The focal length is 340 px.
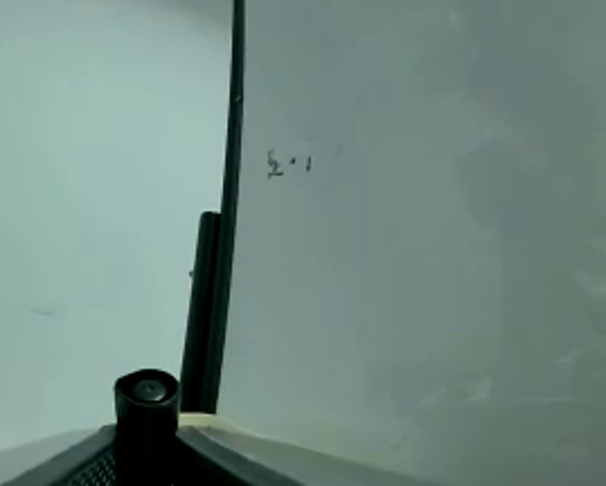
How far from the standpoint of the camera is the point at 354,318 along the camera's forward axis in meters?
0.186

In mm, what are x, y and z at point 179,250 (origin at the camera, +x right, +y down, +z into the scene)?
(-492, 31, 1330)

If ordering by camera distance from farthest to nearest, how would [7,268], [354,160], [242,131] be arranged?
[7,268] > [242,131] > [354,160]

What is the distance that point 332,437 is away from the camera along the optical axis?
0.565 ft

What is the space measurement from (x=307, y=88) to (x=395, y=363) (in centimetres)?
19.0

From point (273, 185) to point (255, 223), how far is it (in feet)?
0.101

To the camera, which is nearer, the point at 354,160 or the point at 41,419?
the point at 354,160

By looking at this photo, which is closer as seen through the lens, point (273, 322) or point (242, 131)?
point (273, 322)

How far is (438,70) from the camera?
0.186 m

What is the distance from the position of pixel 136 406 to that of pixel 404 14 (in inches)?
9.82

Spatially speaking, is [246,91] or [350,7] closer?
[350,7]

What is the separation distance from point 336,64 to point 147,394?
235 mm

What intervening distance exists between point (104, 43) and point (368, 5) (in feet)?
4.890

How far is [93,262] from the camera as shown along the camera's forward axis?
1056 mm

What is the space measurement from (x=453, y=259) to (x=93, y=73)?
4.954 ft

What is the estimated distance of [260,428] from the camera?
0.662 feet

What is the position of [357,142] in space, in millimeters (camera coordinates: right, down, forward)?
(34, -58, 212)

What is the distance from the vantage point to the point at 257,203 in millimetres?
259

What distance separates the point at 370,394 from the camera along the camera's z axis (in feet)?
0.552

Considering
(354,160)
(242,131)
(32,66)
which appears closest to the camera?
(354,160)

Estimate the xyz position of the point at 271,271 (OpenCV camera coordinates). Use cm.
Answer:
(-2.0, 1.9, 23.3)

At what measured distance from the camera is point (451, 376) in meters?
0.149

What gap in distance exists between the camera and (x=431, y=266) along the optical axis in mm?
169
